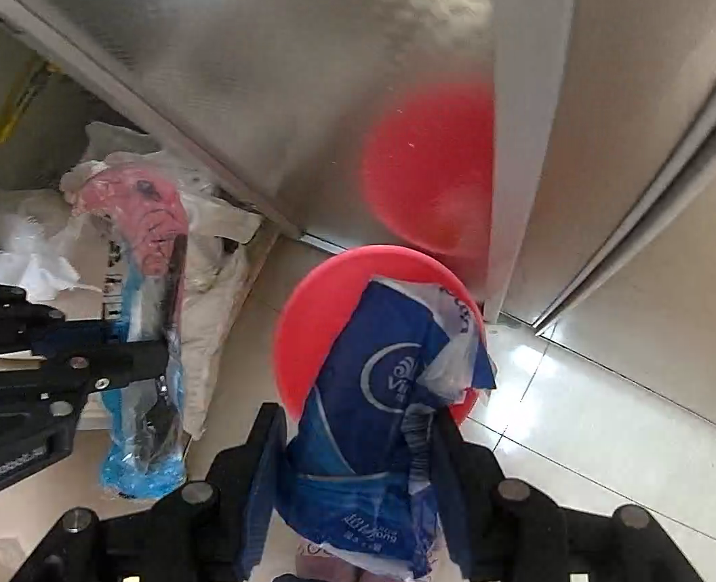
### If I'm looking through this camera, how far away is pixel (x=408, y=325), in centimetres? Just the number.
10.1

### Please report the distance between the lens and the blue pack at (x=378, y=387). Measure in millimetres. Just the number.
99

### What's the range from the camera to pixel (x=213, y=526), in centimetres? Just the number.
6.5

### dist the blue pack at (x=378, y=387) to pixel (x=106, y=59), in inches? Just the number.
10.5

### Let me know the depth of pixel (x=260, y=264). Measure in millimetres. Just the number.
581

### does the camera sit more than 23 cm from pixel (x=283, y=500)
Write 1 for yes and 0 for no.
0

